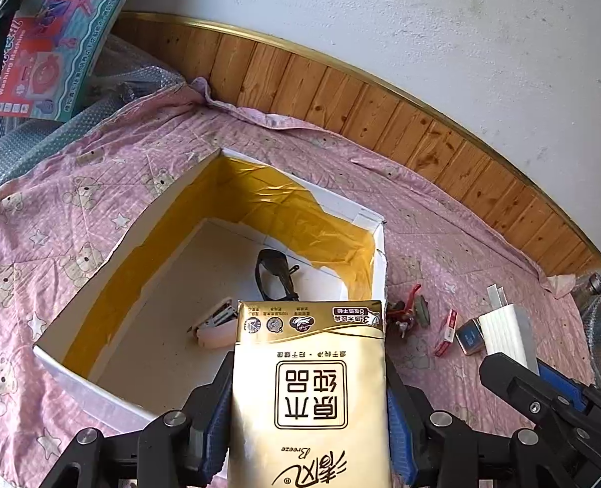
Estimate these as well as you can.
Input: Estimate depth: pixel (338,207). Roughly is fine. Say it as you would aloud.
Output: Thirty-eight centimetres
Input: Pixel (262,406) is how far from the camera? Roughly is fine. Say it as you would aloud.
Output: Nine centimetres
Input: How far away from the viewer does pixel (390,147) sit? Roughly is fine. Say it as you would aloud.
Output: Seventy-two centimetres
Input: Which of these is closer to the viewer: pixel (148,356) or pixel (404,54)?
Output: Pixel (148,356)
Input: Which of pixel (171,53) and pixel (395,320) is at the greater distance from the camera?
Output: Pixel (171,53)
